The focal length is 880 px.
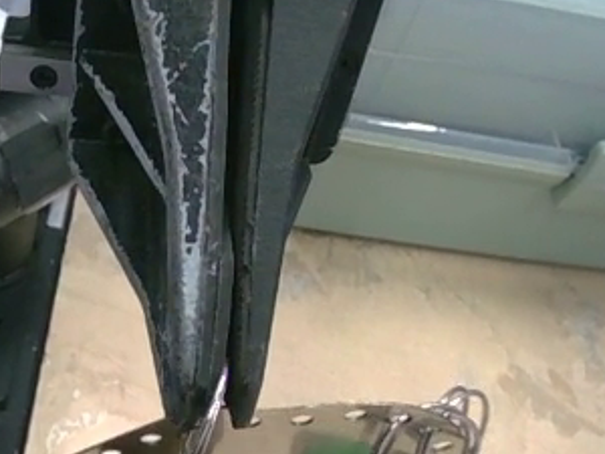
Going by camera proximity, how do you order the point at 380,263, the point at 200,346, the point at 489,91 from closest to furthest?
the point at 200,346 < the point at 489,91 < the point at 380,263

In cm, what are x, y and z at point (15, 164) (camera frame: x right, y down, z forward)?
(-13.4, -2.9, 39.7)

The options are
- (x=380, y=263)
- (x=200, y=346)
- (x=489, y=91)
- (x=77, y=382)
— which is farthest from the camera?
(x=380, y=263)

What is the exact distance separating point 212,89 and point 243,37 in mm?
13

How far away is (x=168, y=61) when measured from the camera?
13.8cm

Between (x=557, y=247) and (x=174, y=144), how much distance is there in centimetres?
52.0

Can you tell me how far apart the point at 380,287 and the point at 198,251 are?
1.505 ft

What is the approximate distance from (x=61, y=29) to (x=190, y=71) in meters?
0.07

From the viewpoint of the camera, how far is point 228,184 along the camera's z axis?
0.14 meters

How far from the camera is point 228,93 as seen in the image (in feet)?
0.48

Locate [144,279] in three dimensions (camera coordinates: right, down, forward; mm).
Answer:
(-30, 10, 164)

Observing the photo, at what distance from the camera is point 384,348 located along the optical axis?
561 millimetres

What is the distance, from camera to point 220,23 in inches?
5.60

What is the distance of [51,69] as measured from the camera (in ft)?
0.64

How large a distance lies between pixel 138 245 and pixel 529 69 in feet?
1.24

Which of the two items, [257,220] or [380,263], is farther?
[380,263]

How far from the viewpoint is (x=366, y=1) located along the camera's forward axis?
0.599 ft

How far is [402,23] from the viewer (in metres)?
0.47

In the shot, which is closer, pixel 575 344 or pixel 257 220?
pixel 257 220

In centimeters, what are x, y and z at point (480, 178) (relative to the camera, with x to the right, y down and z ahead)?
(10.4, -2.8, 54.8)

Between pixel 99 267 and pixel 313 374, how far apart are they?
0.15m

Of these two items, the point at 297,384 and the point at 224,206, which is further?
the point at 297,384

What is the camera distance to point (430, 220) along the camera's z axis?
1.933 feet
